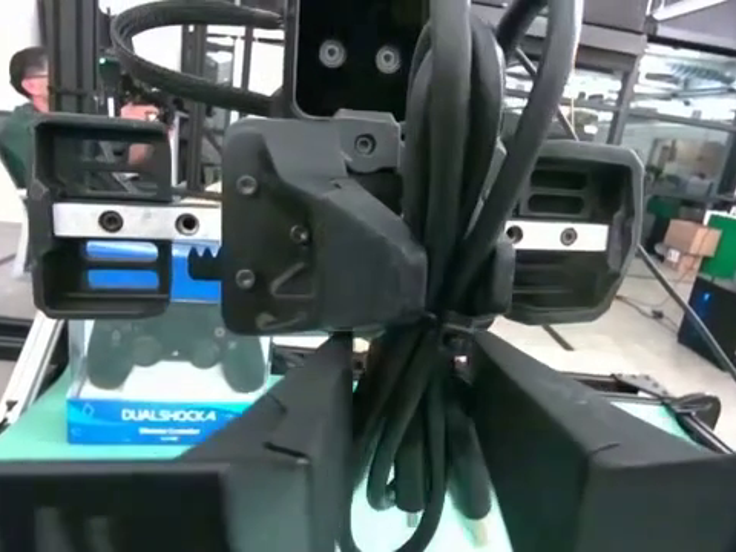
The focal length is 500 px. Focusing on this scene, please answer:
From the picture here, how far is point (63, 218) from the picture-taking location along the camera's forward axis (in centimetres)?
13.5

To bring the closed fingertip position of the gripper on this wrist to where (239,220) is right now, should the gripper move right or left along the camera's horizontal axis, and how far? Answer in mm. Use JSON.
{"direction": "left", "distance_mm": 45}

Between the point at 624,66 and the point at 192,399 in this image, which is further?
the point at 624,66

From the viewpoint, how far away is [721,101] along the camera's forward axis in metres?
4.27

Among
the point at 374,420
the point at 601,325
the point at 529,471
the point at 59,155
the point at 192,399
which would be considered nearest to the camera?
the point at 529,471

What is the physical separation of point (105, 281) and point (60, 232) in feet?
0.06

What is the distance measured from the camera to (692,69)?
4.19 meters

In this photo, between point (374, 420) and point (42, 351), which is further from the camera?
point (42, 351)

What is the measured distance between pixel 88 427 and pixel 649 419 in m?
0.62

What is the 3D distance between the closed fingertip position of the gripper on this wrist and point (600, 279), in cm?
8.6

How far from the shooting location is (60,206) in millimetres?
135

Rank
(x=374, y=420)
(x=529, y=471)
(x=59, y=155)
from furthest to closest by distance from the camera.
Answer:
(x=59, y=155) → (x=374, y=420) → (x=529, y=471)

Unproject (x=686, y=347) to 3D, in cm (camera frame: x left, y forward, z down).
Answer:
(-205.5, 318.0, 46.0)

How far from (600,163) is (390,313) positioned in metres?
0.10

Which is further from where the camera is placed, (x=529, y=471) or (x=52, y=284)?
(x=52, y=284)

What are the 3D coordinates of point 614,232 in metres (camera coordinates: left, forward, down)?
(-0.079, 0.159, -0.014)

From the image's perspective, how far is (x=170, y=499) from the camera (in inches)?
1.37

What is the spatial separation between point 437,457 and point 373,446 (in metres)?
0.01

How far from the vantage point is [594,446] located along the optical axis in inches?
2.38

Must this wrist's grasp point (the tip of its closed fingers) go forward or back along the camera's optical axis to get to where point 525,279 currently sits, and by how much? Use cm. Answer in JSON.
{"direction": "forward", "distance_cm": 5.3}

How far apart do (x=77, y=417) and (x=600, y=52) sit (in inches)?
174.41

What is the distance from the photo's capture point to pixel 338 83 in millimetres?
159

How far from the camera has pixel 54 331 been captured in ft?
1.74

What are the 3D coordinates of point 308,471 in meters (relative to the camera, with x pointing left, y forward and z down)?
(0.007, 0.061, 0.024)

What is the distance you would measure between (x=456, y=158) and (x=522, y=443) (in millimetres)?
48

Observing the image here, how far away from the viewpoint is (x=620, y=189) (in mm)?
156

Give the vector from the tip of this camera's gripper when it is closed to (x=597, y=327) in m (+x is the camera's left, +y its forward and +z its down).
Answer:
(-1.533, 3.233, 0.328)
